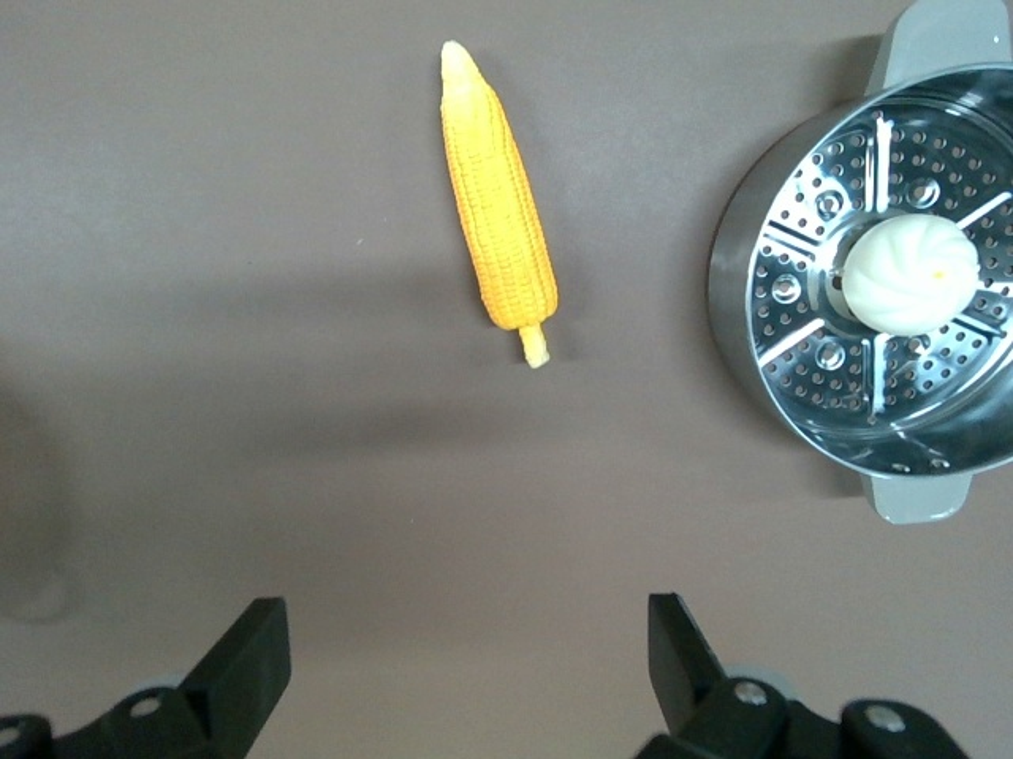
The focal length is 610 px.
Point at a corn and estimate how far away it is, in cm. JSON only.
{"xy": [497, 212], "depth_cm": 37.5}
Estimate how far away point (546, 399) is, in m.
0.451
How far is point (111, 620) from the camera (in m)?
0.507
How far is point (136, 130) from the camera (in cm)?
40.8
